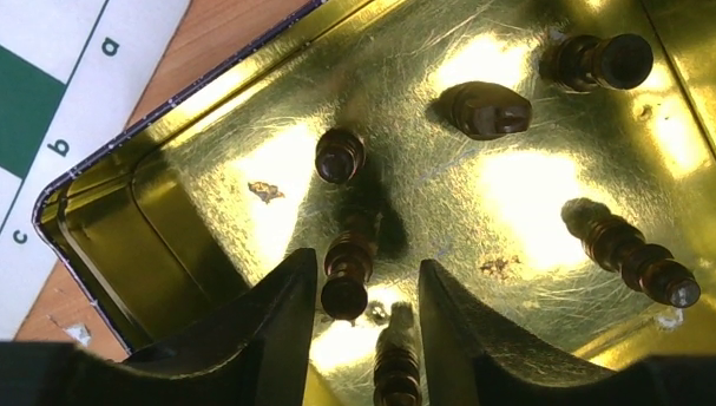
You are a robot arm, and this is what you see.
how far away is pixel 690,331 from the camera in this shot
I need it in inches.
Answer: 7.0 in
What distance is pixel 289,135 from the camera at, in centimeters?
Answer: 16.4 cm
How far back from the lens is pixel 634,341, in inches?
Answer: 7.1 in
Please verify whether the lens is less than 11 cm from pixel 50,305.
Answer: no
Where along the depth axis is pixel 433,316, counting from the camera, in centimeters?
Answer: 10.8 cm
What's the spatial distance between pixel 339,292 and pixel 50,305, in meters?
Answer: 0.115 m
